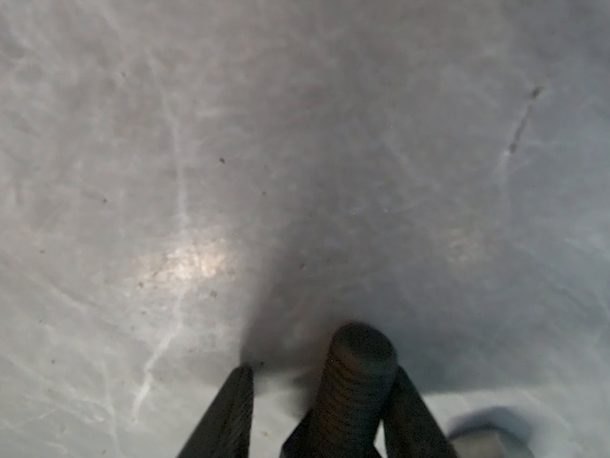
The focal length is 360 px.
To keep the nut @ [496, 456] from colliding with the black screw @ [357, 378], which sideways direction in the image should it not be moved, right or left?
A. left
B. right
A.

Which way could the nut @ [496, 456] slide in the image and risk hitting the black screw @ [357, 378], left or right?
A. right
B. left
B.

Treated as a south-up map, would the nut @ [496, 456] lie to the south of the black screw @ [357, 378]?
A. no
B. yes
A.

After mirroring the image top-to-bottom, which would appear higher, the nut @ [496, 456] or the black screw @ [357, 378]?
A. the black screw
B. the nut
B.

